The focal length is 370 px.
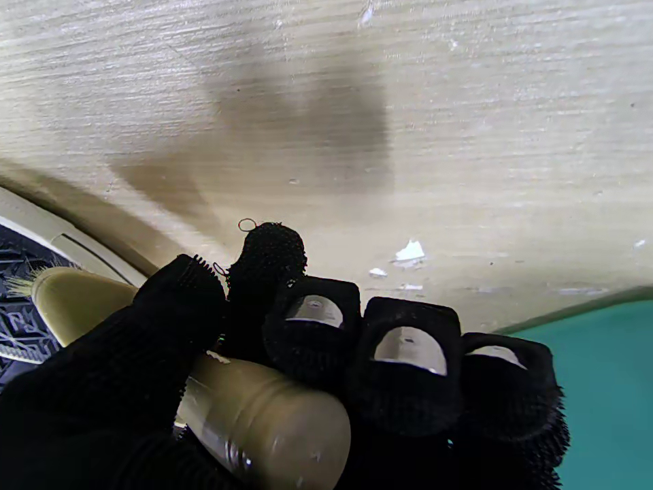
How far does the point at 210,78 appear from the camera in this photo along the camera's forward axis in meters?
0.128

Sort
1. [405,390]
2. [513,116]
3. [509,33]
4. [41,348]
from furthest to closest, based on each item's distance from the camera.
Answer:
[41,348] > [513,116] > [509,33] > [405,390]

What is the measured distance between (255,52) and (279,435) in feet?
0.363

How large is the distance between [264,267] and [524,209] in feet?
0.400

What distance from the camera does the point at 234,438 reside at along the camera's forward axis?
0.218 ft

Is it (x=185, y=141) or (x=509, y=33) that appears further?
(x=185, y=141)

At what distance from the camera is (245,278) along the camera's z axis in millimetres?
97

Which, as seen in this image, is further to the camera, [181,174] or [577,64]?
[181,174]

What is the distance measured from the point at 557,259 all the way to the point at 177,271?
17.9cm

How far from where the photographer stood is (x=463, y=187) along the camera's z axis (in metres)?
0.158

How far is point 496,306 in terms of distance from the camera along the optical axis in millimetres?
230

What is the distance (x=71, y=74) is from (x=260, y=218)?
95 mm

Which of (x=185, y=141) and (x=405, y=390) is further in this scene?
(x=185, y=141)

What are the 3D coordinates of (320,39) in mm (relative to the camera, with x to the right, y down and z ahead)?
(-2, -62, 115)

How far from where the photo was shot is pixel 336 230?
0.189 metres

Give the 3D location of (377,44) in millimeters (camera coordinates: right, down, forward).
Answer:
(15, -60, 115)

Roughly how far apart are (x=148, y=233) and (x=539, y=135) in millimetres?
193

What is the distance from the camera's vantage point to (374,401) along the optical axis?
6.6cm

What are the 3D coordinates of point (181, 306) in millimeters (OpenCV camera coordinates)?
(-31, 13, 77)

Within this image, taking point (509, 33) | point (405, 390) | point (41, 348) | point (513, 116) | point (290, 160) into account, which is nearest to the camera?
point (405, 390)

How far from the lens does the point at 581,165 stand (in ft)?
0.471

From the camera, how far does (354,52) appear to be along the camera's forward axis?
0.384 feet

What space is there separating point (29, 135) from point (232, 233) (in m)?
0.100
